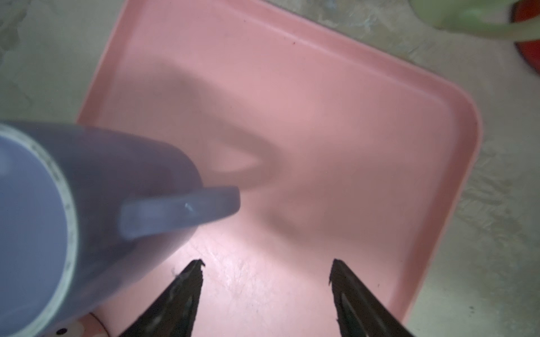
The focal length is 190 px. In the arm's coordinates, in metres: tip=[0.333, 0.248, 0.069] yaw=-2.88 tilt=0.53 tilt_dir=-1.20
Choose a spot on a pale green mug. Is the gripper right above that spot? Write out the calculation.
Pale green mug: at (454, 15)
Where the gripper would land: (268, 241)
Gap right in the picture ≈ 0.122 m
Gap up in the picture ≈ 0.143 m
Picture right, in the arm's axes = (cos(yaw), sin(yaw)) = (cos(-2.88), sin(-2.88)) = (-0.966, -0.259)
Picture up, in the arm's axes = (-sin(yaw), cos(yaw)) = (0.259, -0.966)
Move = gap right * picture right + gap up * picture up = 0.122 * (-0.966, -0.259) + 0.143 * (0.259, -0.966) = (-0.081, -0.170) m
Goal = tip + move = (0.333, 0.248) + (-0.081, -0.170) = (0.252, 0.078) m
Distance to move = sqrt((-0.081)^2 + (-0.170)^2) = 0.188 m
Lined up (within 0.02 m)? 0.188 >= 0.02, so no
